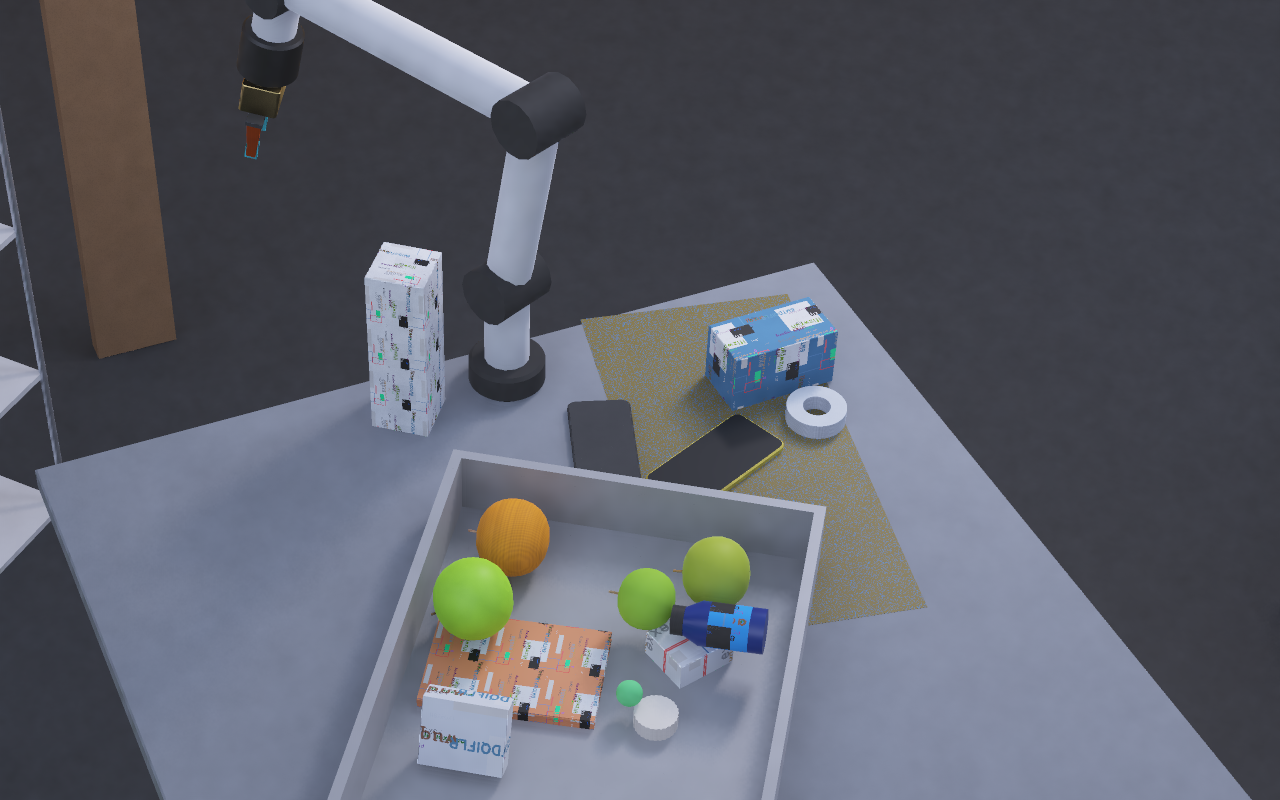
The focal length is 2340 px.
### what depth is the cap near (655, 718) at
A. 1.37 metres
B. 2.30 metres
B

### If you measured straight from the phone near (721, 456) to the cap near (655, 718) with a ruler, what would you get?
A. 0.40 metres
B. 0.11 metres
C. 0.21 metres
A

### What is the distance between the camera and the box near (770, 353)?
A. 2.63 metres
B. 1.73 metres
A

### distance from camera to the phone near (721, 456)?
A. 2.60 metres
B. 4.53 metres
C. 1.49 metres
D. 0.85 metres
A

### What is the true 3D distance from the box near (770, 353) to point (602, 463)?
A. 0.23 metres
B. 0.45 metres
A

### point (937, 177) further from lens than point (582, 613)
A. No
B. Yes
B

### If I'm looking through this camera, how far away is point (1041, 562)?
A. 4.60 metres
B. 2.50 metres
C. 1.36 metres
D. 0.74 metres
B

